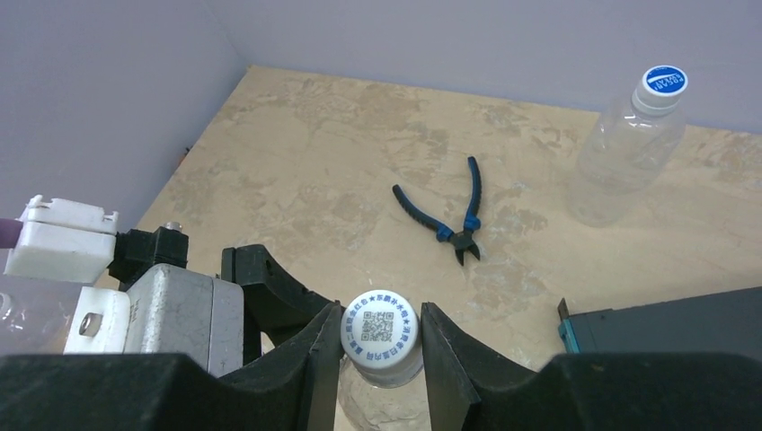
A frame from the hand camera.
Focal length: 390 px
Prompt: Under the convention that brightness falls off with distance from the lens in a depth image, which object shows up more dimly, the bottle at (636,135) or the white cap at (379,321)?
Response: the bottle

Prompt: In pixel coordinates, is x of the bottle at (636,135) minus x of the white cap at (379,321) positive or negative?
Response: positive

Prompt: Seen from the camera, in which direction would pushing the bottle at (636,135) sideways never bring it nearer to the white cap at (379,321): left or right?
Response: right

Prompt: If this photo were turned upside down, which would then appear higher in it: the white cap at (379,321) or the bottle at (636,135)?
Response: the white cap

